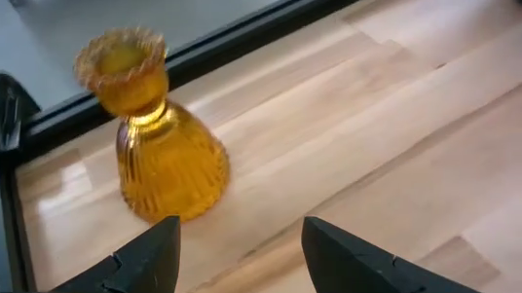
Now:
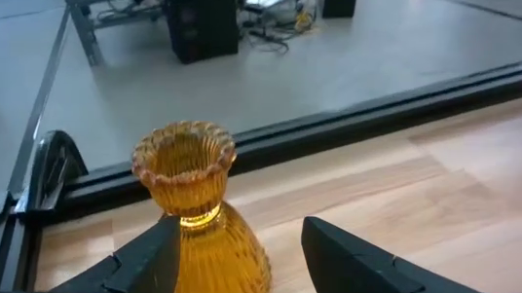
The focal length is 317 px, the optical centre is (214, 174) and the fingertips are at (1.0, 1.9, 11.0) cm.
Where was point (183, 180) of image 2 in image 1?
[123, 79]
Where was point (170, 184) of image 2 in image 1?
[113, 86]
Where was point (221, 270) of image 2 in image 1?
[185, 167]
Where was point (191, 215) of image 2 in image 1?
[144, 115]
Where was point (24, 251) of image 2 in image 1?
[4, 190]
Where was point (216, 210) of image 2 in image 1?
[166, 108]
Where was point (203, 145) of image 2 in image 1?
[137, 49]
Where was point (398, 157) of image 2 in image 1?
[332, 38]
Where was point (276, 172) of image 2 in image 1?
[221, 74]
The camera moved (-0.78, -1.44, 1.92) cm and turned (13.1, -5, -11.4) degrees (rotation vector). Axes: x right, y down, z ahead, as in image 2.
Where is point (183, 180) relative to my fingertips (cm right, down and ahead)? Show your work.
Match in image 1: (123, 79)
Lens distortion: small
Corrected for the turn = (123, 79) rotated by (-13.1, 5, 11.4) degrees = (168, 143)
Parallax in y = 143 − 180 = -37 px
Pixels from centre = 143 − 174 = -31 px
Depth = (focal length × move down − pixels from centre × move ahead) ÷ parallax = (317 × (-1.44) − (-31) × 1.92) ÷ (-37) = (-456.48 − (-59.52)) ÷ (-37) = -396.96 ÷ (-37) = 10.7 cm
Right of the camera = (x − centre x) × depth ÷ focal length = (183 − 214) × 10.7 ÷ 317 = -1.0 cm
Down from the camera = (y − centre y) × depth ÷ focal length = (180 − 174) × 10.7 ÷ 317 = 0.2 cm
Offset = (right, down, depth) − fingertips = (-1.0, 0.2, 10.7) − (1.0, 1.9, 11.0) = (-2.0, -1.7, -0.3) cm
Between the fingers? maybe
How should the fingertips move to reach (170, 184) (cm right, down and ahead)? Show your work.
Match in image 1: (113, 86)
Lens distortion: small
Corrected for the turn = (113, 86) rotated by (-13.1, 5, 11.4) degrees = (157, 147)
Parallax in y = 147 − 184 = -37 px
Pixels from centre = 147 − 174 = -27 px
Depth = (focal length × move down − pixels from centre × move ahead) ÷ parallax = (317 × (-1.44) − (-27) × 1.92) ÷ (-37) = (-456.48 − (-51.84)) ÷ (-37) = -404.64 ÷ (-37) = 10.9 cm
Right of the camera = (x − centre x) × depth ÷ focal length = (170 − 214) × 10.9 ÷ 317 = -1.5 cm
Down from the camera = (y − centre y) × depth ÷ focal length = (184 − 174) × 10.9 ÷ 317 = 0.3 cm
Offset = (right, down, depth) − fingertips = (-1.5, 0.3, 10.9) − (1.0, 1.9, 11.0) = (-2.5, -1.6, -0.1) cm
Between the fingers? maybe
